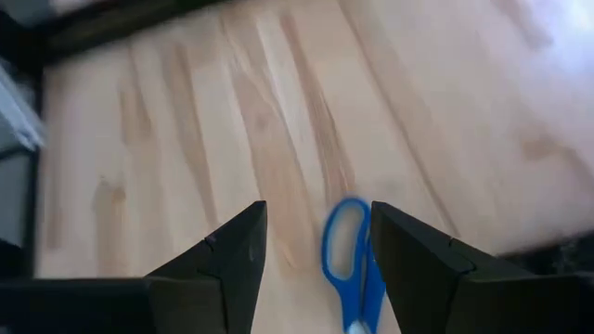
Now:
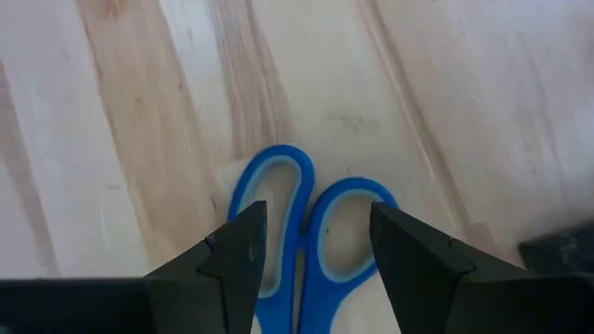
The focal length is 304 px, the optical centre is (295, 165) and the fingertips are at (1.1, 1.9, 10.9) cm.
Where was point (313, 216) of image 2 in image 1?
[371, 236]
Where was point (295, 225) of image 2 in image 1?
[361, 242]
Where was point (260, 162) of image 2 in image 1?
[340, 208]
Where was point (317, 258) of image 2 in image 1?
[373, 260]
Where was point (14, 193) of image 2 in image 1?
[207, 222]
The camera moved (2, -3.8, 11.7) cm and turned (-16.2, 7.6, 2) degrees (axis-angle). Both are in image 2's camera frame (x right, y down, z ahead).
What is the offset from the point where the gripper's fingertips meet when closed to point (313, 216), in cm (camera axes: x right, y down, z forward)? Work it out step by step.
In image 1: (371, 236)
Lens distortion: small
With the camera's turn undone = (371, 236) rotated by (16.2, -7.6, -2) degrees = (329, 146)
Parallax in y = 146 - 216 = -70 px
Pixels from centre = 146 - 165 = -19 px
Depth = (focal length * move down - pixels from centre * move ahead) / parallax = (304 * (-3.8) - (-19) * 11.7) / (-70) = (-1155.2 - (-222.3)) / (-70) = -932.9 / (-70) = 13.3 cm
Right of the camera = (x - centre x) * depth / focal length = (313 - 295) * 13.3 / 304 = 0.8 cm
Down from the camera = (y - centre y) * depth / focal length = (216 - 165) * 13.3 / 304 = 2.2 cm
Offset = (right, down, depth) - fingertips = (0.8, 2.2, 13.3) - (1.1, 1.9, 10.9) = (-0.3, 0.3, 2.4) cm
Between the fingers? no
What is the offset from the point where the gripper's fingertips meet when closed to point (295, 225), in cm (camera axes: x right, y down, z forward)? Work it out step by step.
In image 1: (361, 242)
Lens distortion: small
With the camera's turn undone = (361, 242) rotated by (16.2, -7.6, -2) degrees = (319, 152)
Parallax in y = 152 - 225 = -73 px
Pixels from centre = 152 - 165 = -13 px
Depth = (focal length * move down - pixels from centre * move ahead) / parallax = (304 * (-3.8) - (-13) * 11.7) / (-73) = (-1155.2 - (-152.1)) / (-73) = -1003.1 / (-73) = 13.7 cm
Right of the camera = (x - centre x) * depth / focal length = (295 - 295) * 13.7 / 304 = 0.0 cm
Down from the camera = (y - centre y) * depth / focal length = (225 - 165) * 13.7 / 304 = 2.7 cm
Offset = (right, down, depth) - fingertips = (0.0, 2.7, 13.7) - (1.1, 1.9, 10.9) = (-1.1, 0.8, 2.8) cm
Between the fingers? no
